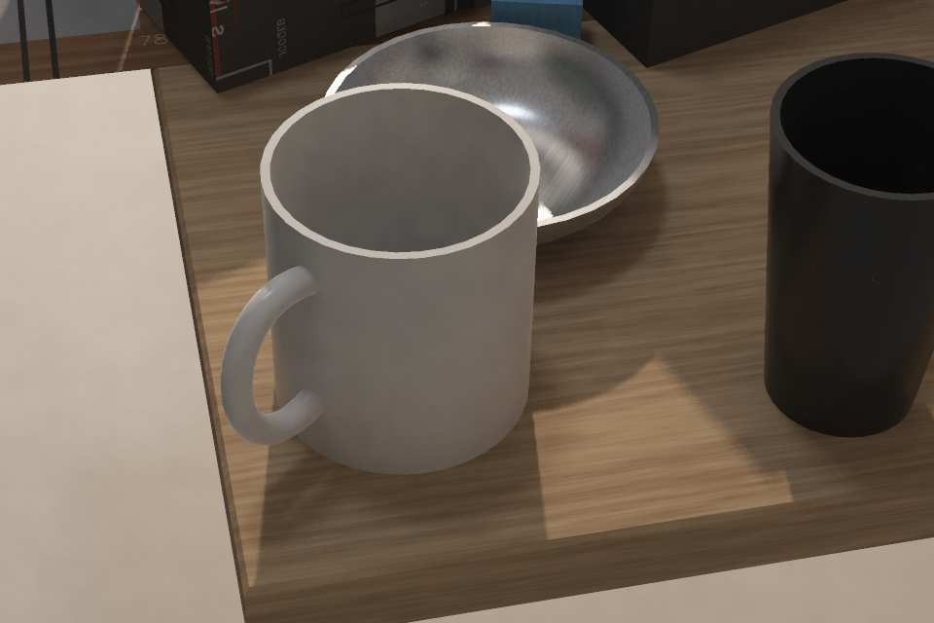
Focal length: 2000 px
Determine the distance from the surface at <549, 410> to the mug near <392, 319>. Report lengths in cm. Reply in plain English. That's roughly 9.2 centimetres.
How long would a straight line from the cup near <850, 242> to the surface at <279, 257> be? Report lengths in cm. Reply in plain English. I get 17.5 centimetres.
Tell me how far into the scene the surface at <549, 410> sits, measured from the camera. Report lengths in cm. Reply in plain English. The camera is 67.9 centimetres from the surface at <549, 410>.
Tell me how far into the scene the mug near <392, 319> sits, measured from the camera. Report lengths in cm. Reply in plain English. About 60.9 centimetres.
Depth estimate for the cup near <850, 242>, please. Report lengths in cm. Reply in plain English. It's roughly 60.5 centimetres from the lens.
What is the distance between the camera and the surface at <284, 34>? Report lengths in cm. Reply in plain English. About 80.6 centimetres from the camera.
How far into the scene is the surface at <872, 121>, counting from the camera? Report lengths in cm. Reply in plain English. Depth: 65.4 centimetres.
